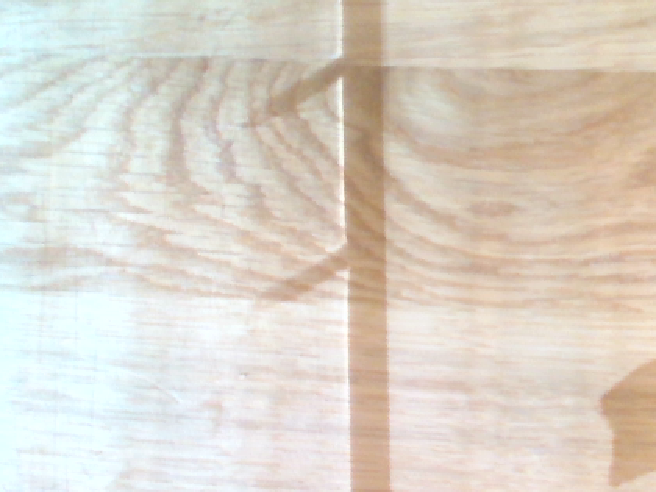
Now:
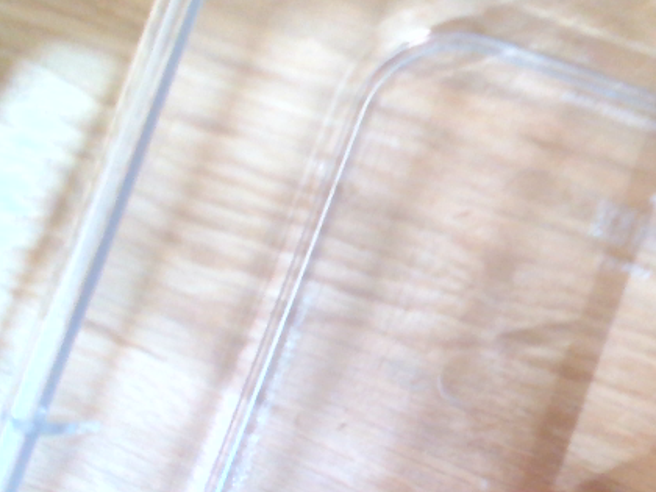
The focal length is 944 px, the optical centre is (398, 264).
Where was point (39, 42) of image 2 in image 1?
out of view
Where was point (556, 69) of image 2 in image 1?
out of view
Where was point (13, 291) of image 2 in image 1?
out of view
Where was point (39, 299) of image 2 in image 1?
out of view
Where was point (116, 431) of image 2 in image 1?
out of view
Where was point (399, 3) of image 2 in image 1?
out of view
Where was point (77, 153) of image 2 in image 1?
out of view
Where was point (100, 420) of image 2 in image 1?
out of view
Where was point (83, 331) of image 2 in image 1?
out of view
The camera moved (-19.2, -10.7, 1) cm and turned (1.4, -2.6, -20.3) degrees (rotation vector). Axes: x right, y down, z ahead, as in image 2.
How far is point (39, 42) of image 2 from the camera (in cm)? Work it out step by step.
In image 1: out of view, so can't triangulate
Depth by eye ≈ 19.8 cm
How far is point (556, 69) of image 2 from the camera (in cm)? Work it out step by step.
In image 1: out of view, so can't triangulate
Depth by eye ≈ 19.3 cm
